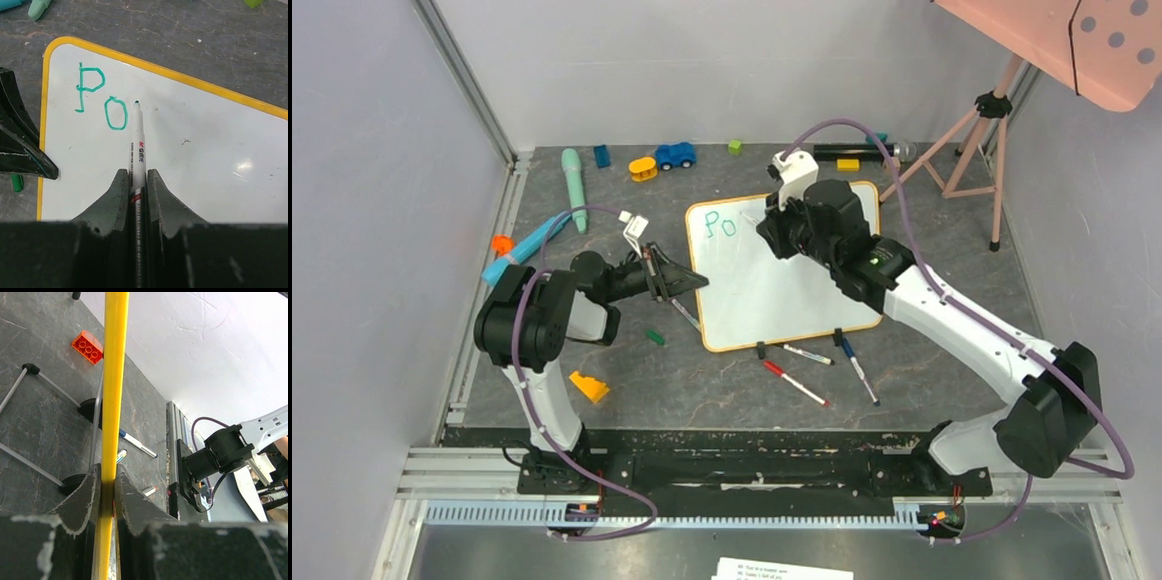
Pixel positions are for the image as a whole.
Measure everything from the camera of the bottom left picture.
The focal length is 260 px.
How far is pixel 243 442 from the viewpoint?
1.805 feet

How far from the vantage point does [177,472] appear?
57.0 cm

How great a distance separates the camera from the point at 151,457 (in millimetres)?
518

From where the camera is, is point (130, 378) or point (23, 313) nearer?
point (23, 313)

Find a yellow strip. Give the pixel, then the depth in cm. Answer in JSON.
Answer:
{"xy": [113, 382], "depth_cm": 8.5}

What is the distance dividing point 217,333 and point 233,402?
234 mm

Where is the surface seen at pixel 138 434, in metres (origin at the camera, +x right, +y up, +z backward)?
(-0.012, 0.003, -0.527)

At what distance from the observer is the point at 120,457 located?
16.21 inches

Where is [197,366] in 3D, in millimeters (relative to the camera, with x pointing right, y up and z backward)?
(157, 207, -800)

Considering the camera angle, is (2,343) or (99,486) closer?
(99,486)

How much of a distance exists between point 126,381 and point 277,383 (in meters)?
0.482

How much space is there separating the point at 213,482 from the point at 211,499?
0.112 metres

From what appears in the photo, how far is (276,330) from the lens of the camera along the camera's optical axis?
74.1 centimetres

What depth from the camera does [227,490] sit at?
832 mm

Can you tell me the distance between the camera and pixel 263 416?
54.9 centimetres

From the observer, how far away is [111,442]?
0.325 ft

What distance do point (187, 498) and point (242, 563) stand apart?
1.711 ft

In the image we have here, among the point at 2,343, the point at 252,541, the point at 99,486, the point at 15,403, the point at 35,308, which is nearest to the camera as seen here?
the point at 252,541
